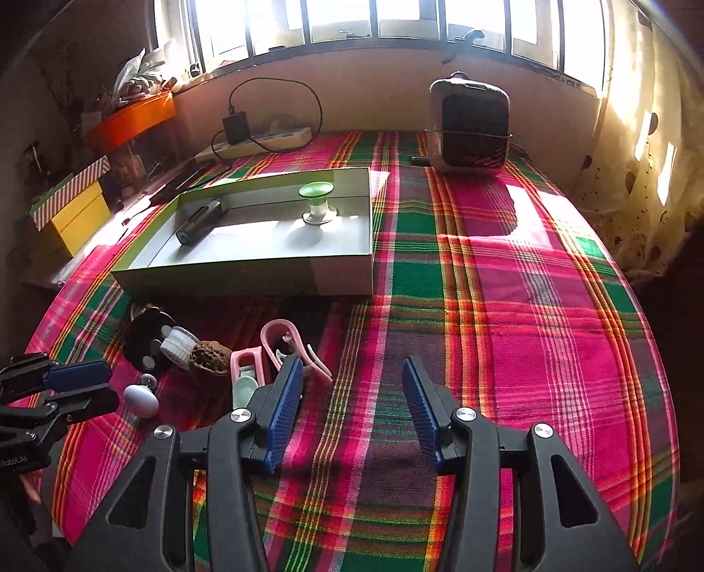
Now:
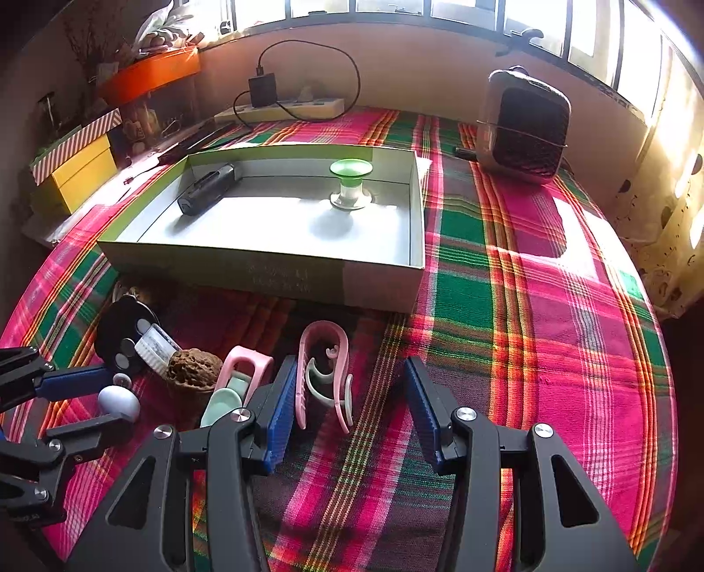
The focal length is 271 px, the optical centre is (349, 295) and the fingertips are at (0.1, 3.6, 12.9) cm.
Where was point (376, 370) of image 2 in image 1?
[347, 339]
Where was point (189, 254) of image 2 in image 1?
[192, 271]
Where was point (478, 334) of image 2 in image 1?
[430, 303]
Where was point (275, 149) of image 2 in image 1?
[253, 182]
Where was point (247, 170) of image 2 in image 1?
[231, 202]
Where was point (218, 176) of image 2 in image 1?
[208, 210]
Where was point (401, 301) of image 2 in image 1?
[362, 285]
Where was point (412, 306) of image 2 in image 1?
[372, 289]
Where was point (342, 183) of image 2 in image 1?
[311, 203]
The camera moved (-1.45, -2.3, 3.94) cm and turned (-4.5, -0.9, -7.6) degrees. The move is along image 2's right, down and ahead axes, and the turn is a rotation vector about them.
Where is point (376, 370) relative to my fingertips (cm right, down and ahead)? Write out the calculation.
Same point in image 1: (347, 339)
Lens distortion: small
Without the rotation = (347, 339) rotated by (4.5, 0.9, 7.6) degrees = (347, 317)
Disparity in y = 317 − 370 = -53 px
Pixels from centre = 317 − 295 = 22 px
Depth = (focal length × move down − pixels from centre × move ahead) ÷ disparity = (271 × (-2.3) − 22 × 3.94) ÷ (-53) = (-623.3 − 86.68) ÷ (-53) = -709.98 ÷ (-53) = 13.4 cm
Right of the camera = (x − centre x) × depth ÷ focal length = (376 − 349) × 13.4 ÷ 271 = 1.3 cm
Down from the camera = (y − centre y) × depth ÷ focal length = (370 − 295) × 13.4 ÷ 271 = 3.7 cm
Offset = (right, down, depth) − fingertips = (1.3, 3.7, 13.4) − (0.1, 3.6, 12.9) = (1.2, 0.1, 0.5) cm
Would closing now pinch that exact spot? yes
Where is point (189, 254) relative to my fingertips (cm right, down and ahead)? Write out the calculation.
Same point in image 1: (192, 271)
Lens distortion: too large to triangulate
Estimated depth ≈ 13.9 cm
Right of the camera ≈ -9.5 cm
Down from the camera ≈ -2.4 cm
Offset = (right, down, depth) − fingertips = (-9.5, -2.4, 13.9) − (0.1, 3.6, 12.9) = (-9.6, -6.0, 1.0) cm
Would closing now pinch that exact spot? no
